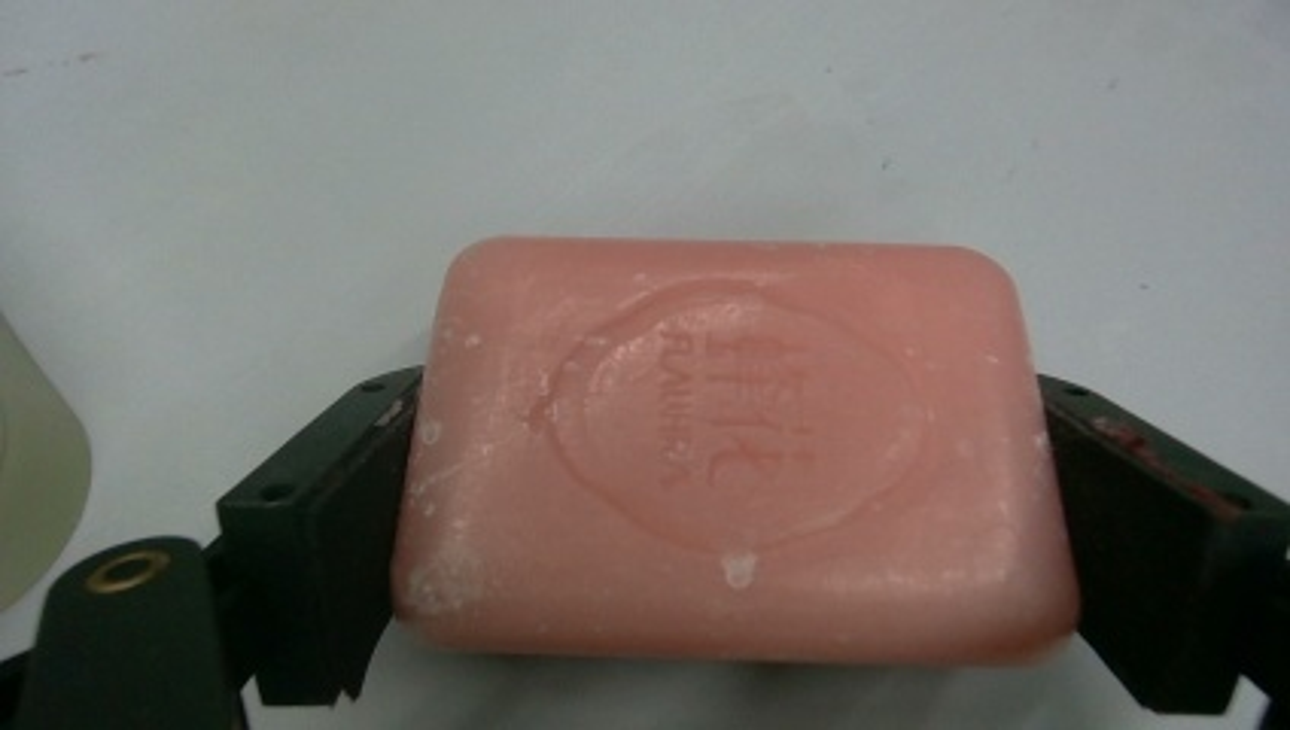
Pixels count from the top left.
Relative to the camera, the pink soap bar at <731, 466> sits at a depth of 0.07 meters.
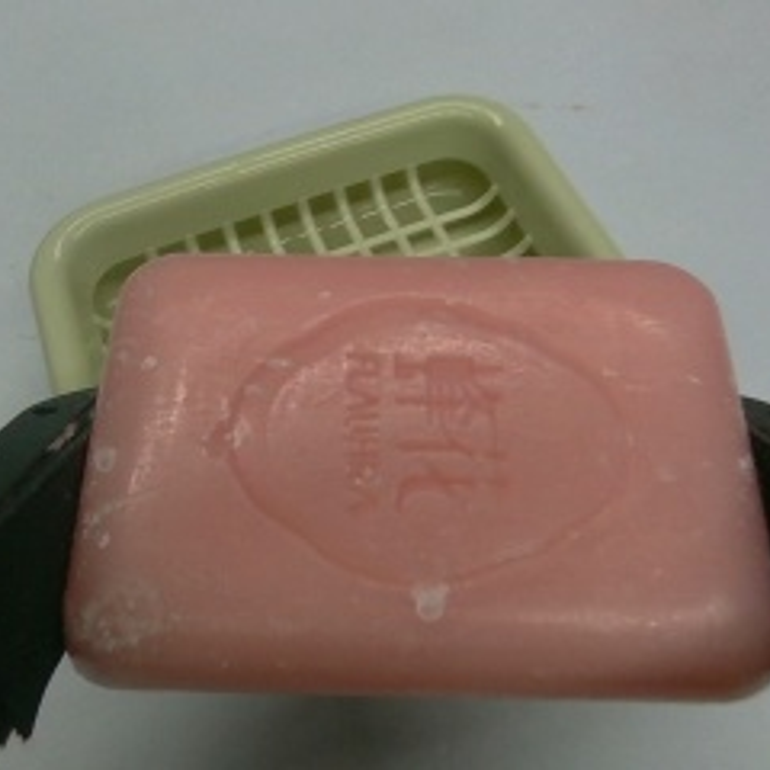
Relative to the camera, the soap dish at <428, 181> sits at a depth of 0.18 meters.
